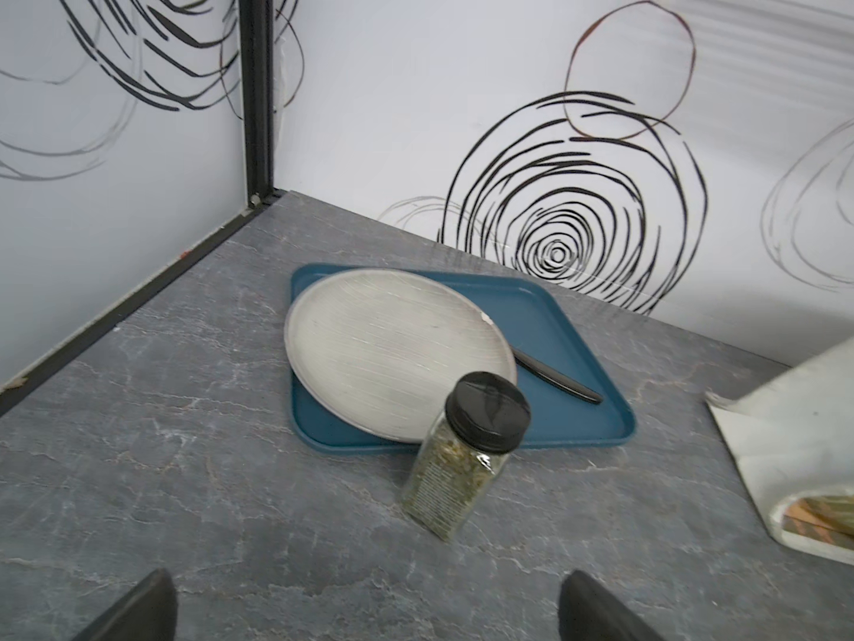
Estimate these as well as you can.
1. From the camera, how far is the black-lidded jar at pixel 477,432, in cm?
19.4 centimeters
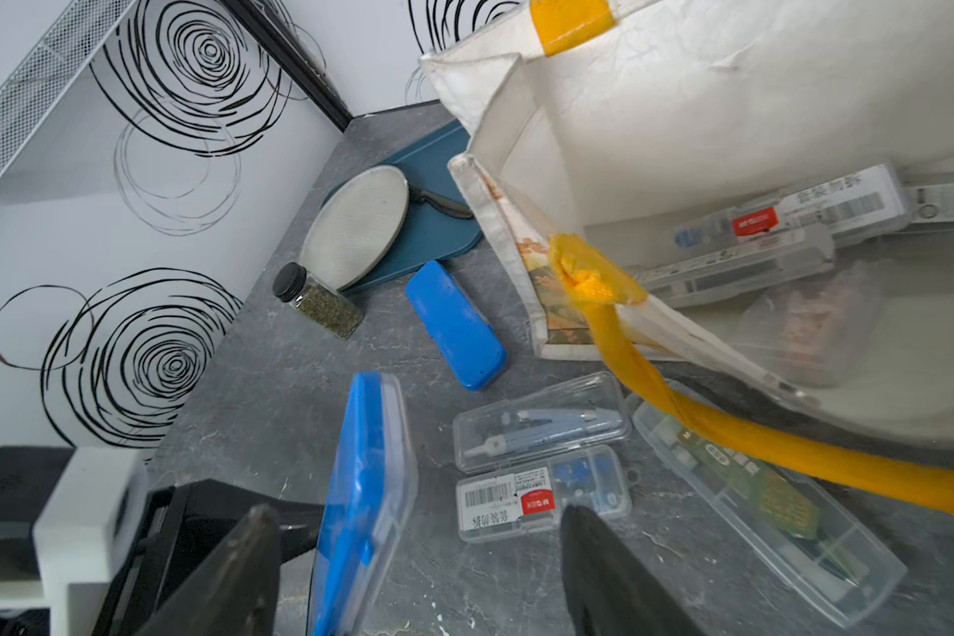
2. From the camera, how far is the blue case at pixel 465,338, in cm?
41.5 centimeters
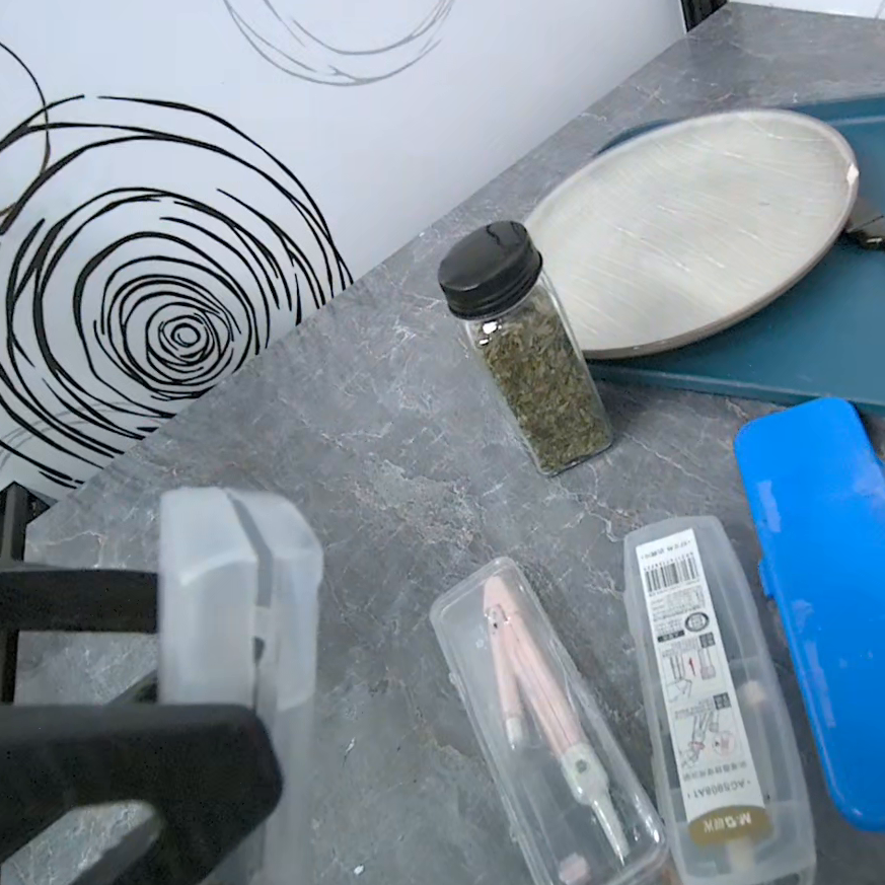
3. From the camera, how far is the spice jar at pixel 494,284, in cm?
27.0 centimeters
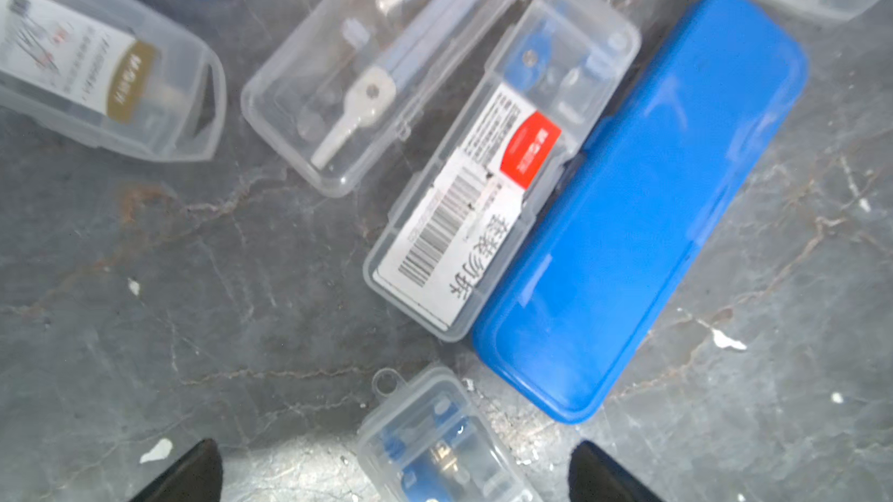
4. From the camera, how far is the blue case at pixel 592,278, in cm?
12.5 centimeters
